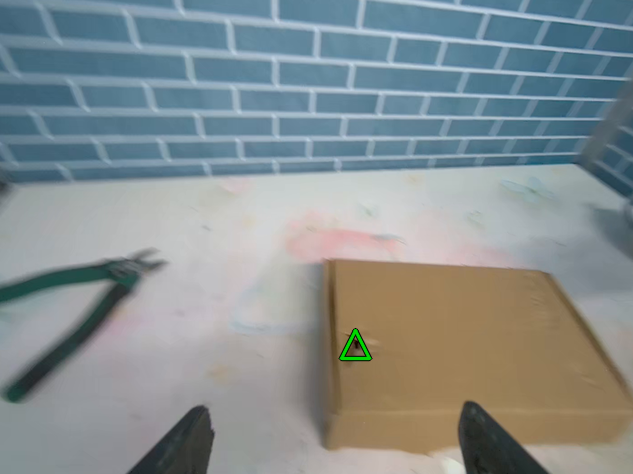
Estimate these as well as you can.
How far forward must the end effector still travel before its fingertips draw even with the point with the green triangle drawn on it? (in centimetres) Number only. 14.7
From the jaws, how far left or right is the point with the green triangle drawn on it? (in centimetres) 2.4 to the right
